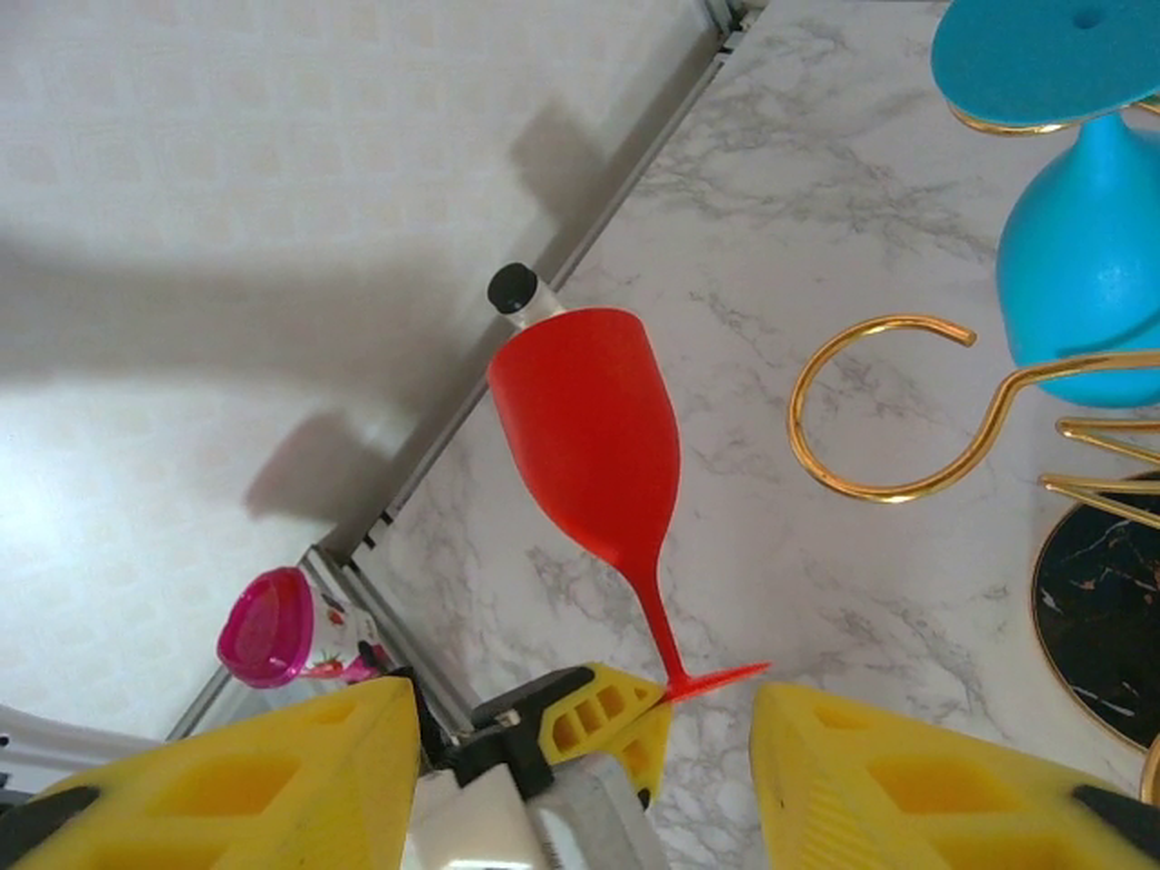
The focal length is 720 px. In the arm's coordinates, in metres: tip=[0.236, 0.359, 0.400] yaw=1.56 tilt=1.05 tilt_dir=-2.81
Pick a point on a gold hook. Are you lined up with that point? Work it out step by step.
Gold hook: pixel (988, 425)
Spot straight below the gripper: (946, 825)
Error right in the picture ≈ 0.059 m
Error up in the picture ≈ 0.070 m
Picture right, in the arm's axes = (cos(yaw), sin(yaw)) = (cos(1.56), sin(1.56)) = (0.011, 1.000)
Picture up, in the arm's axes = (-sin(yaw), cos(yaw)) = (-1.000, 0.011)
Move = error right * picture right + error up * picture up = 0.059 * (0.011, 1.000) + 0.070 * (-1.000, 0.011) = (-0.069, 0.060) m
Goal = tip + move = (0.236, 0.359) + (-0.069, 0.060) = (0.167, 0.419) m
Distance to move = sqrt((-0.069)^2 + 0.060^2) = 0.091 m
Lined up (within 0.02 m)? 0.091 >= 0.02, so no
